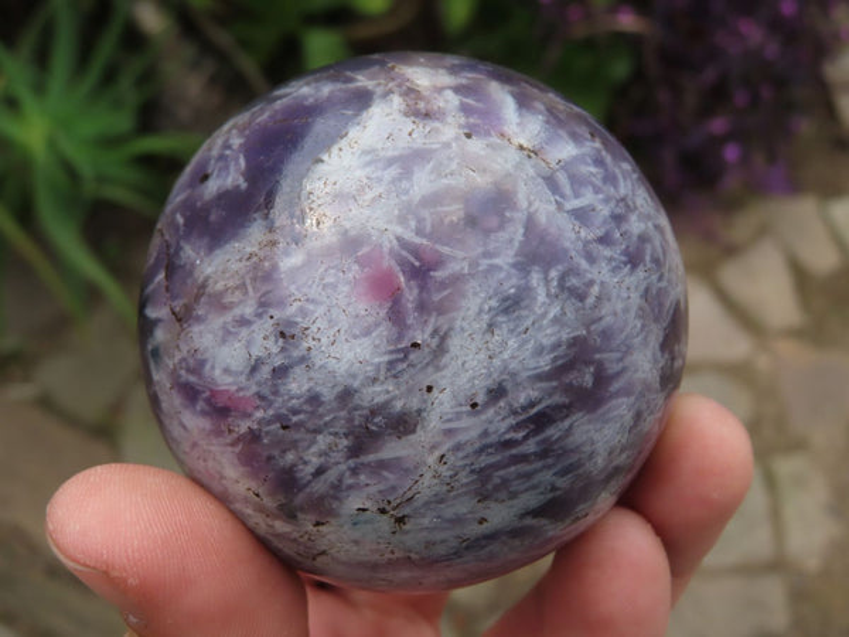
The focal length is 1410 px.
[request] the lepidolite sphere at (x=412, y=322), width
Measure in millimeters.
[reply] About 65 mm
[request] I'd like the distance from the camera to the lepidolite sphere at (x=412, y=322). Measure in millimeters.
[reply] About 163 mm
